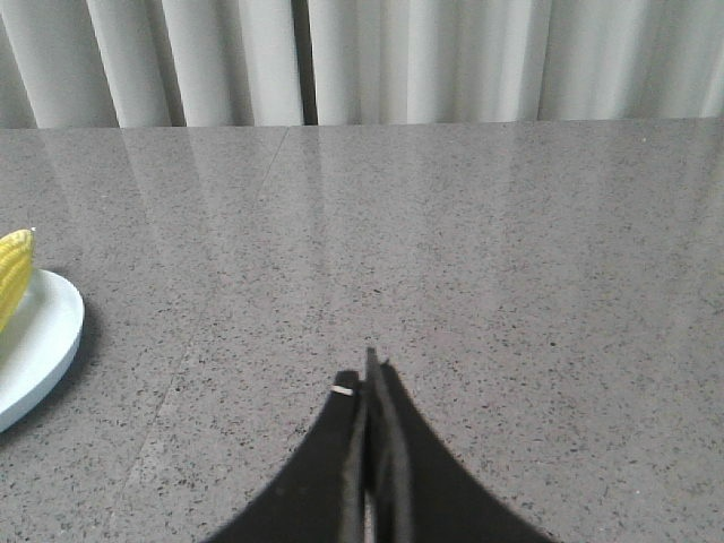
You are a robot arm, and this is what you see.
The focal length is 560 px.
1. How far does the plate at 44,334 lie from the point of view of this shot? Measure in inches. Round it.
It's about 15in away.
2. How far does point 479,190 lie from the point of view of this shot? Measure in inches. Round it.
It's about 21in away.
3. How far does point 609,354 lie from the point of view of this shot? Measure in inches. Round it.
It's about 14in away.
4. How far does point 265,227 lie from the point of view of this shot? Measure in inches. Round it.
It's about 19in away.
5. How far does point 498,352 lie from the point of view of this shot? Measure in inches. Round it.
It's about 14in away.
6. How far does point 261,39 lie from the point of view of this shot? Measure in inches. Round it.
It's about 26in away.
